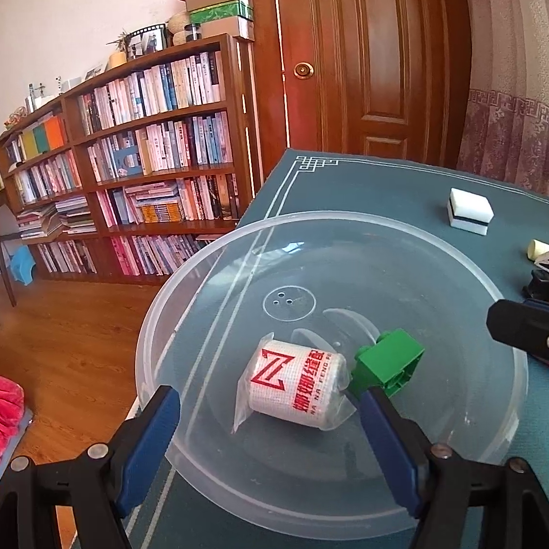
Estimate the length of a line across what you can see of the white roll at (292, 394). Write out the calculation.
Physical span: about 3.6 cm
Endpoints: (292, 343), (293, 423)
Span in pixels = sqrt((293 - 292)^2 + (423 - 343)^2) = 80 px
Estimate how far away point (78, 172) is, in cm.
107.7
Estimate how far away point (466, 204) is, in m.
0.255
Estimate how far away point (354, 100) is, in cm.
86.7
